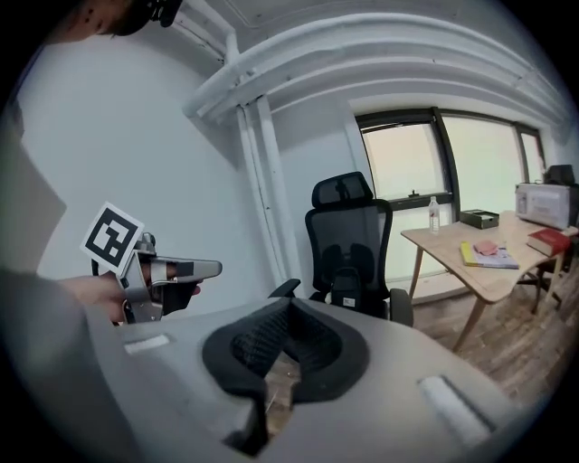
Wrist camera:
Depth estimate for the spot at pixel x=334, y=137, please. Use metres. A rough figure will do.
Somewhere near 0.92 m.
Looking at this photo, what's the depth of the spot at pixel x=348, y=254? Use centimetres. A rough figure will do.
Looks like 76 cm.
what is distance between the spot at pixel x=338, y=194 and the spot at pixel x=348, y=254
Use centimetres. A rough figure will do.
Just about 36 cm.
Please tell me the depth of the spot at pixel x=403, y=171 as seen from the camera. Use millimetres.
1025 mm from the camera.
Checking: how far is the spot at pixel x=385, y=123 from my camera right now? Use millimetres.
Its depth is about 937 mm.
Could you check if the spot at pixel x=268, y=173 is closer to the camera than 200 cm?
Yes
